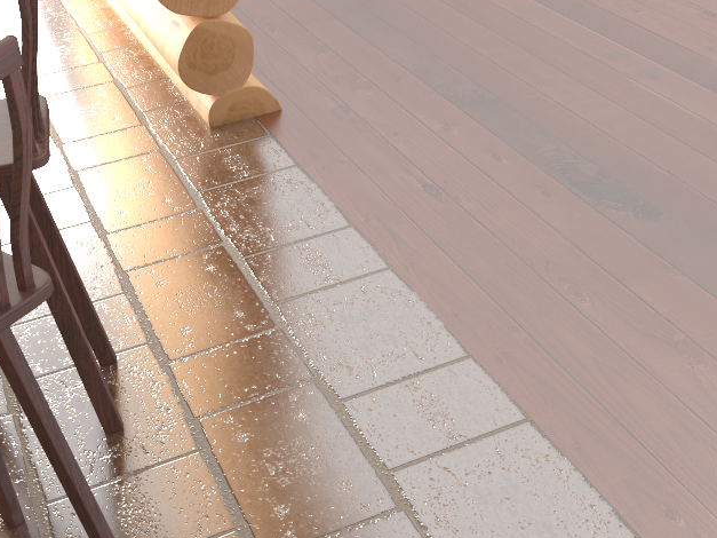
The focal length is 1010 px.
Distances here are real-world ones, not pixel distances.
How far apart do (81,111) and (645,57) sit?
99.7 inches

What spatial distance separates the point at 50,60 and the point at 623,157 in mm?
2876

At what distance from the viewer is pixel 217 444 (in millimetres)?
2682

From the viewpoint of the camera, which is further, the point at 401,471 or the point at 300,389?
the point at 300,389

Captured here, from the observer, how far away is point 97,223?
3673 millimetres

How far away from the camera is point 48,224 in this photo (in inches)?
105

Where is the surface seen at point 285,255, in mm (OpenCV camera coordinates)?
(-248, -45, 3423)

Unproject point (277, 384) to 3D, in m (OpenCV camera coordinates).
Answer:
(-0.23, 0.33, 2.87)

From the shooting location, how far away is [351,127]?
4.19 metres

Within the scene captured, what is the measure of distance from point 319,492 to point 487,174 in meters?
1.67

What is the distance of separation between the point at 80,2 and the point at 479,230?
131 inches

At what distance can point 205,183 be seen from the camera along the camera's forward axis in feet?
12.7

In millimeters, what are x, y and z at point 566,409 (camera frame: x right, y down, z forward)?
(552, 373, 2725)

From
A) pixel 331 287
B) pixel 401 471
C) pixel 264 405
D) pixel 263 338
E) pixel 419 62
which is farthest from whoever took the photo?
pixel 419 62

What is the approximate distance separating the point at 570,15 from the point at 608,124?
3.96ft

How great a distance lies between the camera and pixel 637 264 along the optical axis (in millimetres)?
3255

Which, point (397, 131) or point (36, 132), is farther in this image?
point (397, 131)

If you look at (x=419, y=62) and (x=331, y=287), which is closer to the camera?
(x=331, y=287)

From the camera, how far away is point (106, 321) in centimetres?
317

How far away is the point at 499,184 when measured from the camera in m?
3.73

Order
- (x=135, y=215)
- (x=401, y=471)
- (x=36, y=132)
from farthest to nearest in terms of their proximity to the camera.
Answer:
(x=135, y=215) → (x=401, y=471) → (x=36, y=132)

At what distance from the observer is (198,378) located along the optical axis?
115 inches

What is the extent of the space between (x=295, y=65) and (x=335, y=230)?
4.92 feet
